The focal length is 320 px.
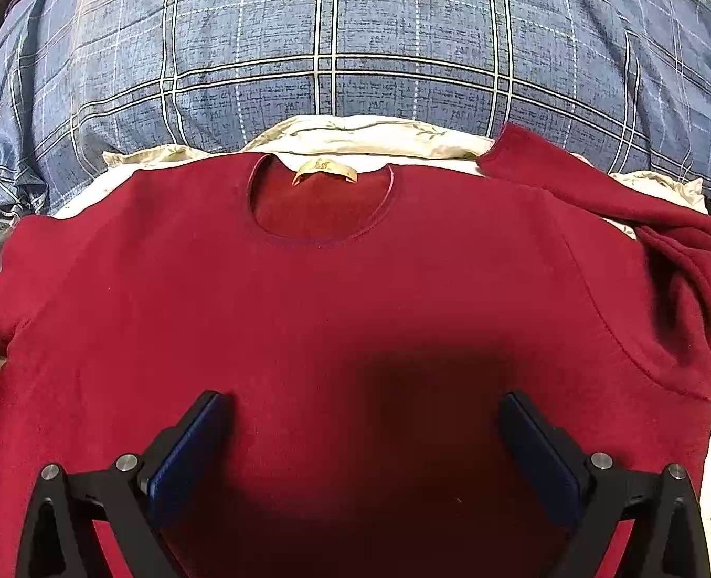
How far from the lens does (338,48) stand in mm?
214

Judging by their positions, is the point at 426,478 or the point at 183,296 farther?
the point at 183,296

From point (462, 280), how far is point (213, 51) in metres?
0.28

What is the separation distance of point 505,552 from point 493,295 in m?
0.10

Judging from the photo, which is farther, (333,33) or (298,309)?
(333,33)

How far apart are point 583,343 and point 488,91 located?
0.23m

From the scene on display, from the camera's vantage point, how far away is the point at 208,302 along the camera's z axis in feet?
0.44

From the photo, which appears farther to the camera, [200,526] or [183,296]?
[183,296]

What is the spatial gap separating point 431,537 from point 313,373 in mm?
72

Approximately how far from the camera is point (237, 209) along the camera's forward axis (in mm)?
181

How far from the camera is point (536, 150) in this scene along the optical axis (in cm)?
22.4

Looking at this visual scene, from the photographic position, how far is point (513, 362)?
11.2cm

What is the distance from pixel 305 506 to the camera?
0.284 feet

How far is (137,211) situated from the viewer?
17.8cm

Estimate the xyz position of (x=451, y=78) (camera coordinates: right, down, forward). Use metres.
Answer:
(0.080, -0.179, 0.223)

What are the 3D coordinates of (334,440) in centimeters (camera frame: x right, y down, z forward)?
(-0.7, 5.0, 9.9)

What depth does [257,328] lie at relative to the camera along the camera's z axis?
4.89 inches
